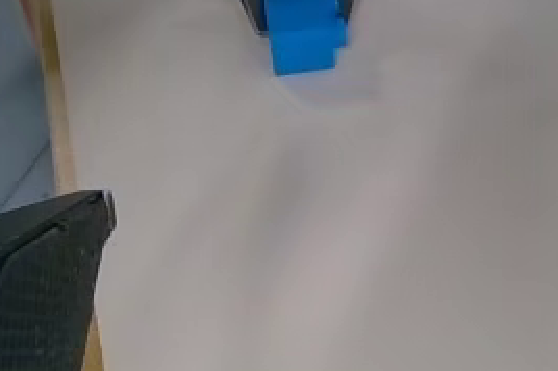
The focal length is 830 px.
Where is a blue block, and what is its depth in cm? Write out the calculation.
Pixel: (307, 23)
Edges: (267, 26), (341, 18)
Apparent size = sqrt((341 - 267)^2 + (26 - 18)^2) = 74 px
True size ≈ 2.2 cm
Distance = focal length * true size / apparent size = 830 * 2.2 / 74 = 24.7 cm
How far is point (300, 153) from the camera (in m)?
0.237
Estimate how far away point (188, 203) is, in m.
0.225
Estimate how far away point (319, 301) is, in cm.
20.5
